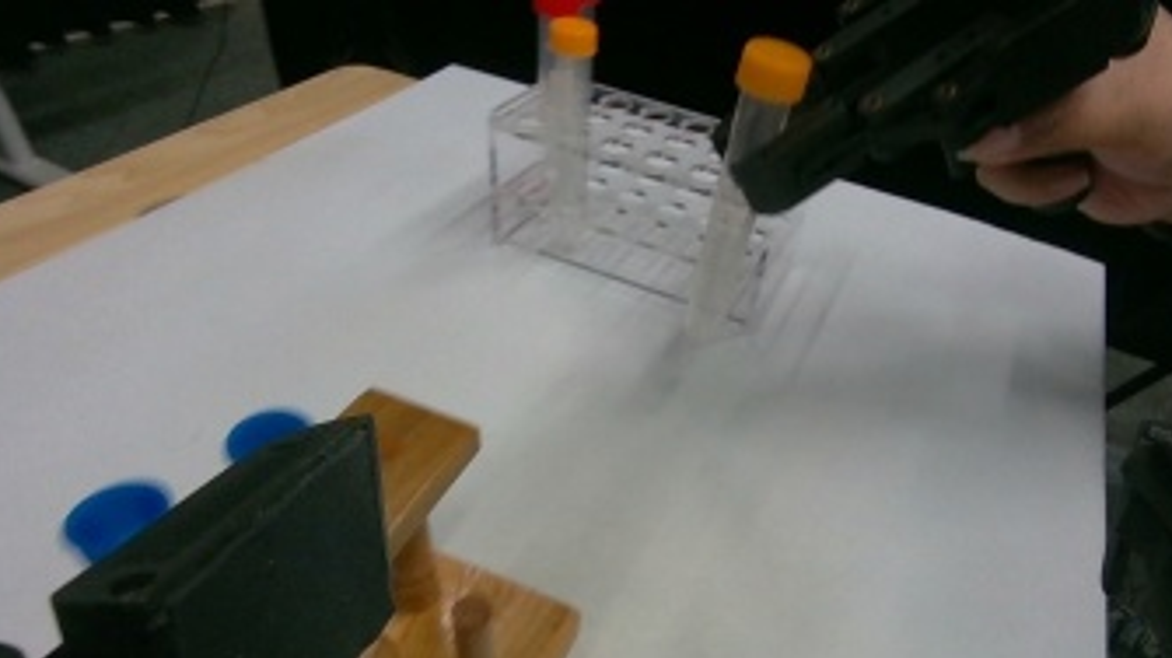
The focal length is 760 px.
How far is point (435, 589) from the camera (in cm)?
24.2
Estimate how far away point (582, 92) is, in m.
0.36
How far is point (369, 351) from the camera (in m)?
0.35
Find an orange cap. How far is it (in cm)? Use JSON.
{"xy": [774, 64], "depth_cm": 22.6}
